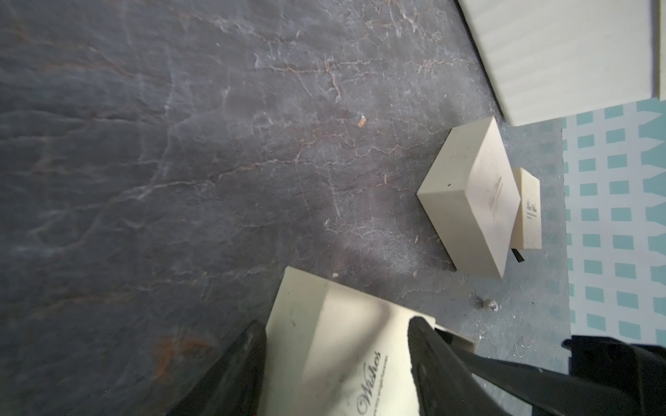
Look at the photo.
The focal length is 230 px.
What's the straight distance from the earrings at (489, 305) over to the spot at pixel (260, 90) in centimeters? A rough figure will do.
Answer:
28 centimeters
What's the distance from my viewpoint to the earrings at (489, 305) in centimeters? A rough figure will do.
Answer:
24 centimeters
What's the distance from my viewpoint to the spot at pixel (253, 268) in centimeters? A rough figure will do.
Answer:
10 centimeters
